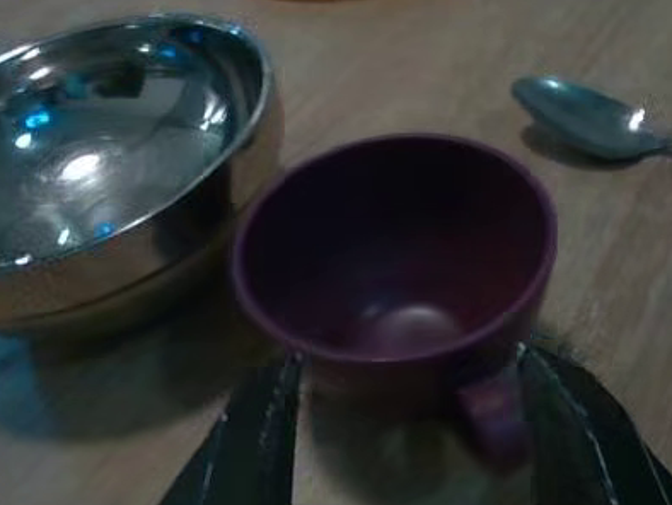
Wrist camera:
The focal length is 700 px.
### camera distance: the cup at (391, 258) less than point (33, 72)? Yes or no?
Yes.

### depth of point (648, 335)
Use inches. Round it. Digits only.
10

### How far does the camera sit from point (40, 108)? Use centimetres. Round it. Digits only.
34

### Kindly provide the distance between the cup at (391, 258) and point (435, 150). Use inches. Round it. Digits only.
2

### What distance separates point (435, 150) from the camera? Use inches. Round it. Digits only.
10

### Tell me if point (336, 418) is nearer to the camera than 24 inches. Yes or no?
Yes.

